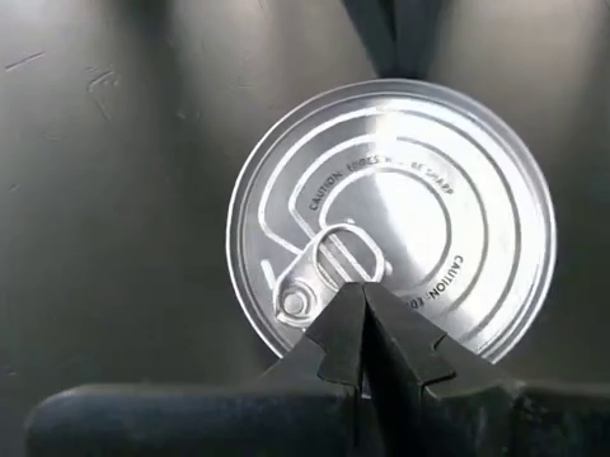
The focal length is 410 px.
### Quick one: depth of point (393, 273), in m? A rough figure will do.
0.12 m

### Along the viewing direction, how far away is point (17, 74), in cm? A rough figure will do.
17 cm

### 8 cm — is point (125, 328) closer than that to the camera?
no

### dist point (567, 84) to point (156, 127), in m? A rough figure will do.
0.17 m

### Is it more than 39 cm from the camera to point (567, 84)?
no

